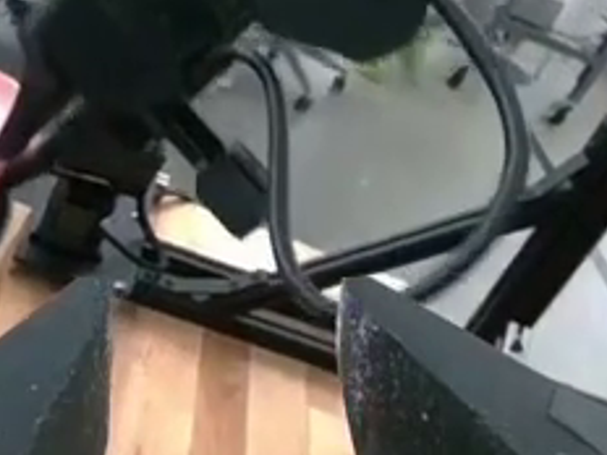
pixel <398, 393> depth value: 0.088 meters
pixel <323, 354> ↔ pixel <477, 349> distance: 0.682 meters
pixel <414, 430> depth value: 0.086 meters
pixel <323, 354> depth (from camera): 0.763 meters
